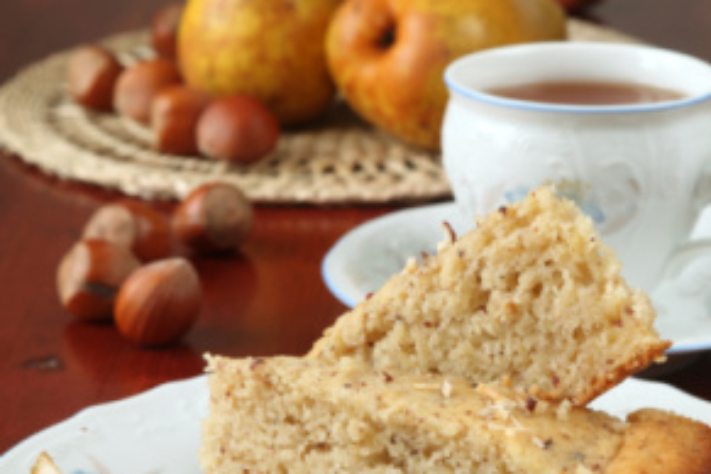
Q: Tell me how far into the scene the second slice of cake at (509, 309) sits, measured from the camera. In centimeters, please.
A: 65 centimeters.
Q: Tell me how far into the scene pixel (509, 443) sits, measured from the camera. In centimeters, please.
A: 61 centimeters.
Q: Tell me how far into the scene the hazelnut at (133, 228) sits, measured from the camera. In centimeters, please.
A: 84 centimeters.
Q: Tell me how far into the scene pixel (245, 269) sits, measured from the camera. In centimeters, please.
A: 85 centimeters.
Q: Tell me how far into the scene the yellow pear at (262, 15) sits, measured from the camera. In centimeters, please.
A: 97 centimeters.
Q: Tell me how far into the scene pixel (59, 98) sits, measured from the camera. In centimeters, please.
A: 102 centimeters.
